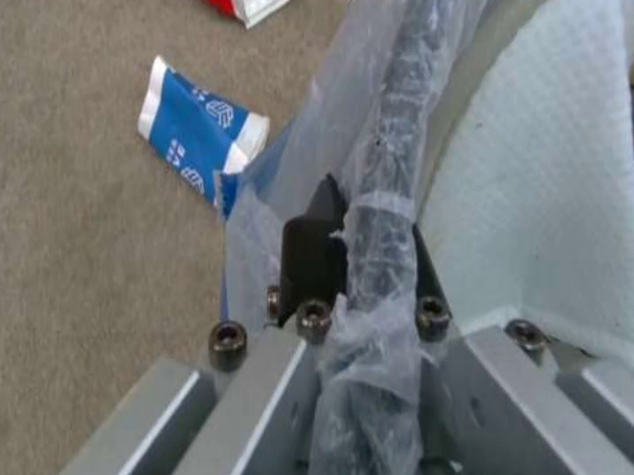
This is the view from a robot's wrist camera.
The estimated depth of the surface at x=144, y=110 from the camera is 15.7 inches.
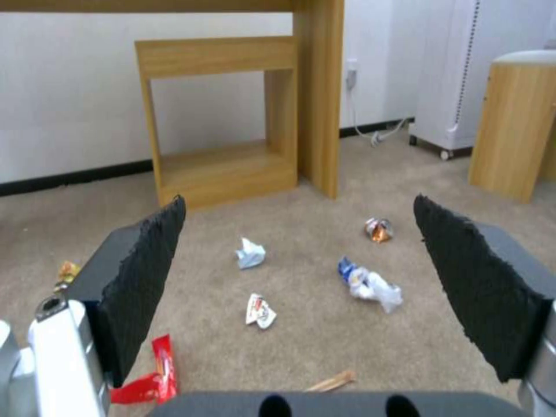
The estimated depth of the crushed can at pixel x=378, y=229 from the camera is 35.6 inches.
